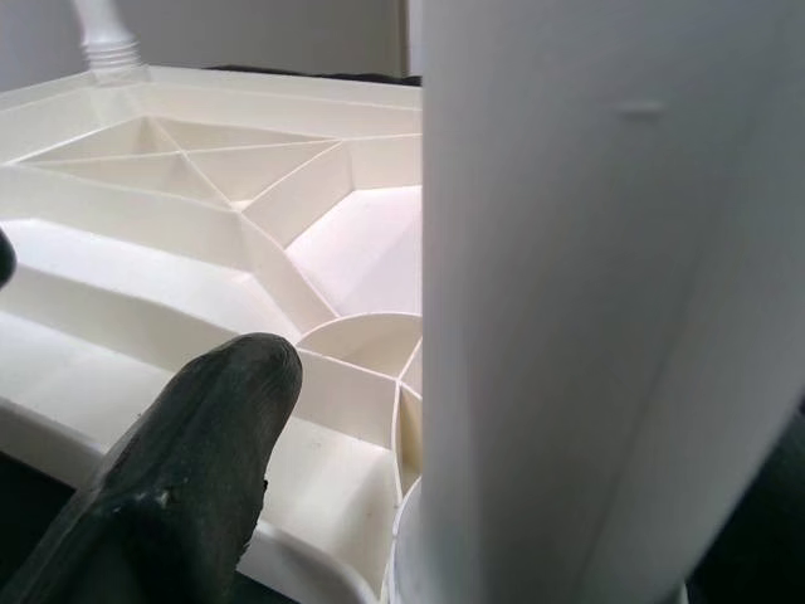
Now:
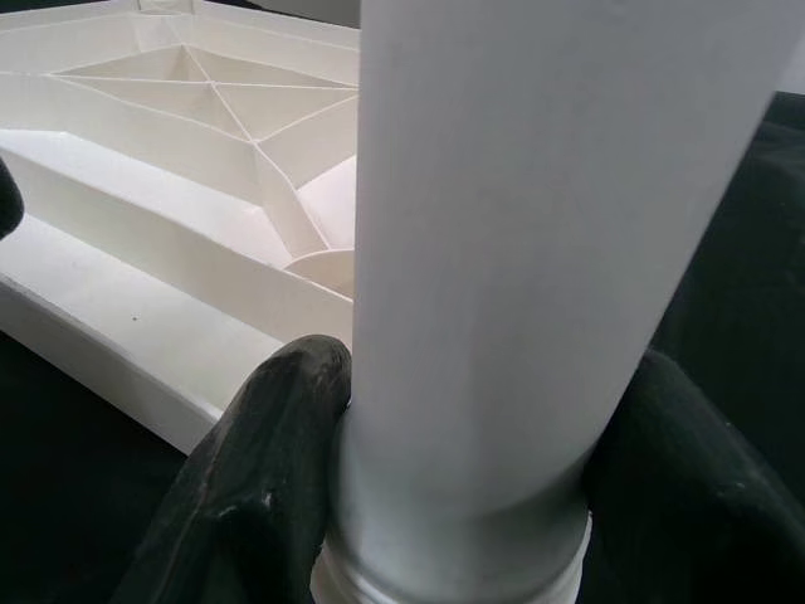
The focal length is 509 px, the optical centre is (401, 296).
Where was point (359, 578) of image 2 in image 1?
out of view
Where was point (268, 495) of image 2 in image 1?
on the gripper
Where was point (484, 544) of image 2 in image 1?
out of view
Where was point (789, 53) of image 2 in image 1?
out of view
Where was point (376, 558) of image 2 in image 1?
out of view
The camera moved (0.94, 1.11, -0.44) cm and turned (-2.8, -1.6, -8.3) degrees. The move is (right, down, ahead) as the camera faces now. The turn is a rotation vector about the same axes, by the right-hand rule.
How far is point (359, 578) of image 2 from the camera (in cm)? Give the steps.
In image 1: out of view, so can't triangulate
Estimated depth ~ 7.3 cm
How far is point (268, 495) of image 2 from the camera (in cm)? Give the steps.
In image 1: it moves with the camera, so can't triangulate
Estimated depth ~ 5.5 cm
